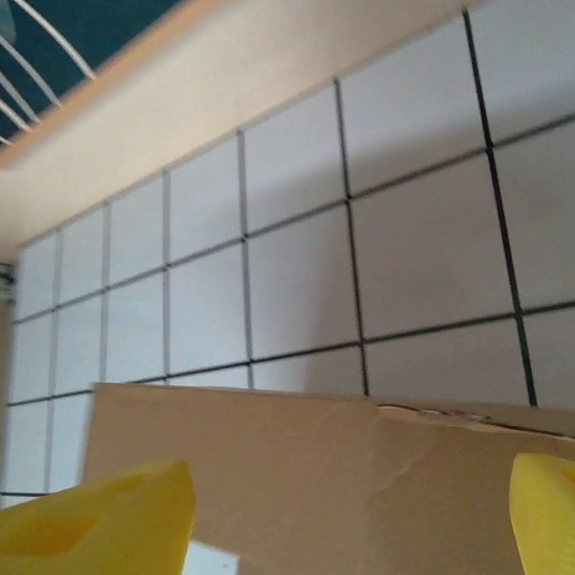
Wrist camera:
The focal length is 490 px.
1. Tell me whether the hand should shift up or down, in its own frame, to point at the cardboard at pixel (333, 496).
Down.
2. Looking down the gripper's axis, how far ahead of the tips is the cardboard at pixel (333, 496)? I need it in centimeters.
3.2 centimeters.
